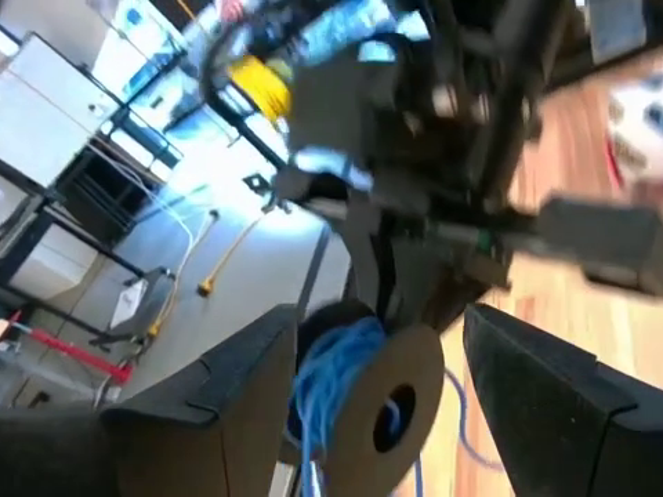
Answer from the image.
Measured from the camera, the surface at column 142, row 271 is 350cm away.
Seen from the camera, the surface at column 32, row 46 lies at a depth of 365cm.
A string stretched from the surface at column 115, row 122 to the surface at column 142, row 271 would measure 151cm.
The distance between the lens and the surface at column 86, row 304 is 396cm.
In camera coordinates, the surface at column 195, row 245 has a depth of 346cm.
